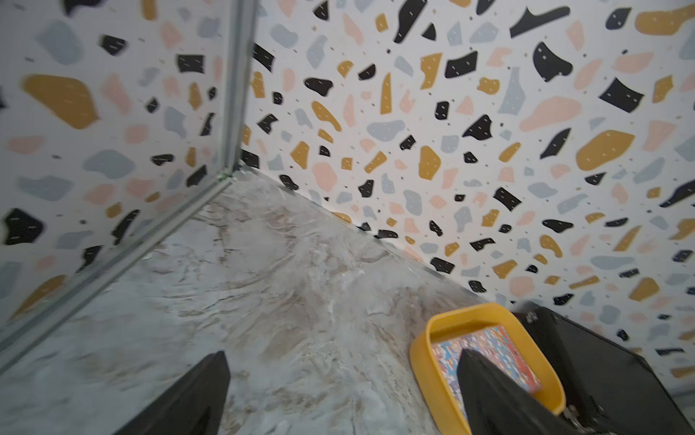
Q1. For alignment with the shallow yellow-orange plastic storage box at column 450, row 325, what lateral step should the arm take?
A: left by 18 centimetres B: right by 18 centimetres
A1. B: right by 18 centimetres

Q2. how far do I still have to push forward to be even with the shallow yellow-orange plastic storage box
A: 6 centimetres B: 24 centimetres C: 12 centimetres
A2. B: 24 centimetres

